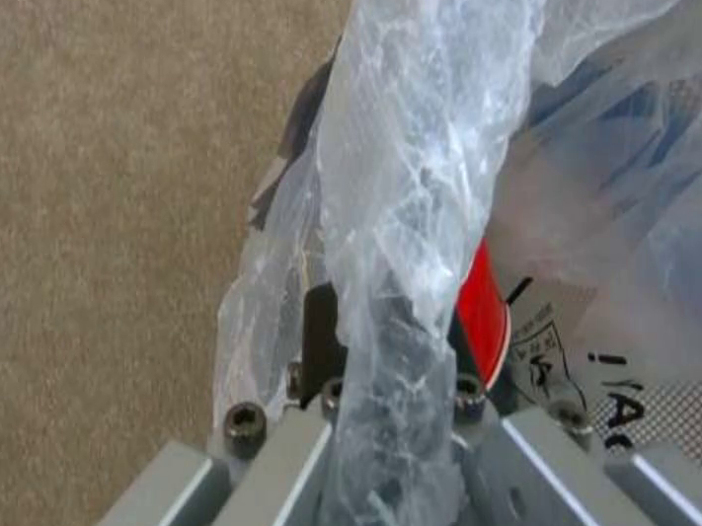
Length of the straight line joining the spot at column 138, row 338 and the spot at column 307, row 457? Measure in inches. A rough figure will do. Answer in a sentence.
The segment joining the spot at column 138, row 338 and the spot at column 307, row 457 has a length of 14 in.
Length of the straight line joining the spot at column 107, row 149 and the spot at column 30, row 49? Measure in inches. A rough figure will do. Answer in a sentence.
The segment joining the spot at column 107, row 149 and the spot at column 30, row 49 has a length of 4 in.
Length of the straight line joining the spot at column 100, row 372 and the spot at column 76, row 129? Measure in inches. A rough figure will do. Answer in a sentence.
The segment joining the spot at column 100, row 372 and the spot at column 76, row 129 has a length of 6 in.
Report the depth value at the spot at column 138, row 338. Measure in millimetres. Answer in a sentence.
The spot at column 138, row 338 appears at a camera distance of 389 mm.
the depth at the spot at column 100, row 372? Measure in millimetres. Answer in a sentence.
The camera is separated from the spot at column 100, row 372 by 372 mm.
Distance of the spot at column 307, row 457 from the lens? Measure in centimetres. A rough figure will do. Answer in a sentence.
The camera is separated from the spot at column 307, row 457 by 8 cm.
